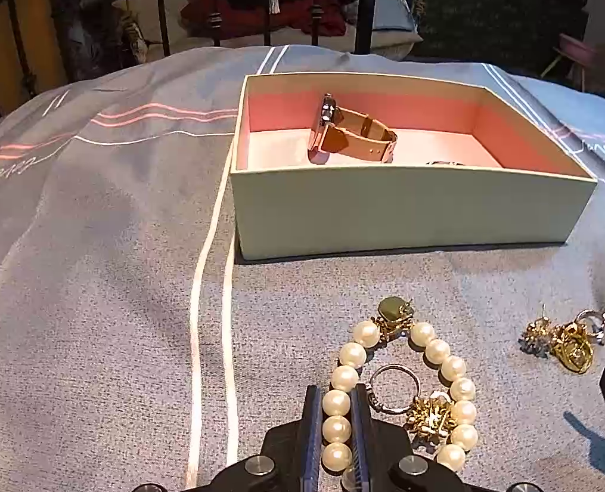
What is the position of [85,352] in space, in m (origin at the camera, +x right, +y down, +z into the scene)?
(-0.093, 0.041, 0.130)

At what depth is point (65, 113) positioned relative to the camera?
13.07 inches

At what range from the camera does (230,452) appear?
106 millimetres

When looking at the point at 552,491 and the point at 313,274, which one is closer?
the point at 552,491

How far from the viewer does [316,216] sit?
0.160m

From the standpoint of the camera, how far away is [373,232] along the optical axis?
170mm

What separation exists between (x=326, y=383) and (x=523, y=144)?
219 mm

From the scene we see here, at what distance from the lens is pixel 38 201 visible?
21.9 cm

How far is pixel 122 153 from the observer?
0.833 feet

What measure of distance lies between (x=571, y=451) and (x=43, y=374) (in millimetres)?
218

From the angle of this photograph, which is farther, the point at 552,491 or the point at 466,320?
the point at 466,320

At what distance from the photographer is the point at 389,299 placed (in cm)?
15.3

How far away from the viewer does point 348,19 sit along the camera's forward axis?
126.3 cm

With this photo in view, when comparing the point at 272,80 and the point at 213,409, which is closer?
the point at 213,409

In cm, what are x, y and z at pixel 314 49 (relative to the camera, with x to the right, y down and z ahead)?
(1.0, -26.0, 43.5)

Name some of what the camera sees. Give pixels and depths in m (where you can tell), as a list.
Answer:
- pearl bracelet (450,365)
- silver ring (392,389)
- gold flower charm (431,414): 0.110 m
- grey striped bedspread (71,317): 0.144 m
- pale green box (399,215): 0.164 m
- tan-strapped watch (348,131)

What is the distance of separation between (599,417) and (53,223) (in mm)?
311

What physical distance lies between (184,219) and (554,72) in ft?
10.509
